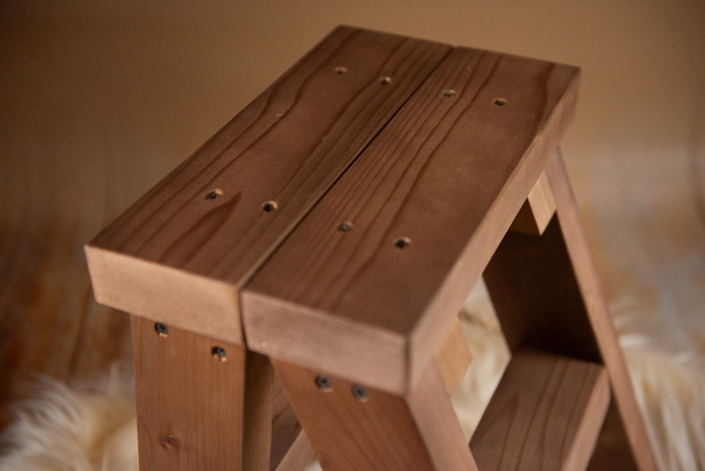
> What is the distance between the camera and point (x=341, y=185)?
86.0 cm
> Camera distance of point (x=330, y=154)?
89.3 cm
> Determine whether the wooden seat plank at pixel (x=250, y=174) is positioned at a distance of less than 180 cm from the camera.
Yes
